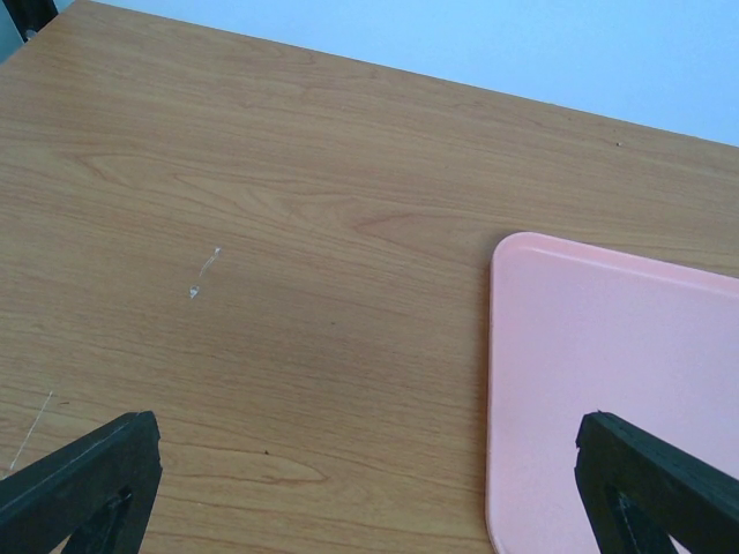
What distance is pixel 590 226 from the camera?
354 millimetres

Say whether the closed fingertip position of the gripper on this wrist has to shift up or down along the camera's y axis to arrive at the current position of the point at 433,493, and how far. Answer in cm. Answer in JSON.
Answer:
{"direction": "down", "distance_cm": 7.4}

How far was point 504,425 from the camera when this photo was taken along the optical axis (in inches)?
9.86

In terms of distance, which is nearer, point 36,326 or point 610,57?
point 36,326

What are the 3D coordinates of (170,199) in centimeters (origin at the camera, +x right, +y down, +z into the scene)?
(-13.4, -5.5, 30.9)

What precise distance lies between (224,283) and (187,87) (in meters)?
0.203

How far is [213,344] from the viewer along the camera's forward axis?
256 millimetres

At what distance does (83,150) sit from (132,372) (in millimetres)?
183

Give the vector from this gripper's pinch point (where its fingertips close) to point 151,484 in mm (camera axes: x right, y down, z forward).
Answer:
(-45, 8, -3)

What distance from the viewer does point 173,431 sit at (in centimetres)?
22.7

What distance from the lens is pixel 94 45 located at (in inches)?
15.46

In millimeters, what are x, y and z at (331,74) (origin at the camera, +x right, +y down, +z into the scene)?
(-31, -190, 417)

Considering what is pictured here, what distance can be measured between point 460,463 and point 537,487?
0.137 ft

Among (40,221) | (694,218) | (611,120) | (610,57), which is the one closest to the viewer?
(40,221)

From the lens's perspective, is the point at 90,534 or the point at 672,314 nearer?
the point at 90,534

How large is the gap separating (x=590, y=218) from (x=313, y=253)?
0.736 feet

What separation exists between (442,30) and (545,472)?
368mm

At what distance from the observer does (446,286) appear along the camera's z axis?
301mm

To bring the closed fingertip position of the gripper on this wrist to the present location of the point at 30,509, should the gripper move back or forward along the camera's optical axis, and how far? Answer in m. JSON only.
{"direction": "back", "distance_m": 0.035}

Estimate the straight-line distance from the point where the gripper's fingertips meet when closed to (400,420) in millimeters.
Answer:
159

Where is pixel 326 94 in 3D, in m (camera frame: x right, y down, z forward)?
(-0.035, -0.165, 0.399)

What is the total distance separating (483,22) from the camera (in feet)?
1.293

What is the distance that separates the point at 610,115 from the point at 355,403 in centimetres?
39.3

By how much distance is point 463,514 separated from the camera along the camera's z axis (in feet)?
0.737

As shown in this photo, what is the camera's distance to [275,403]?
24.3 cm

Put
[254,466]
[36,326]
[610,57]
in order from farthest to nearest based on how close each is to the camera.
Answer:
[610,57] > [36,326] > [254,466]

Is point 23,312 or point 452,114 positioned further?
point 452,114
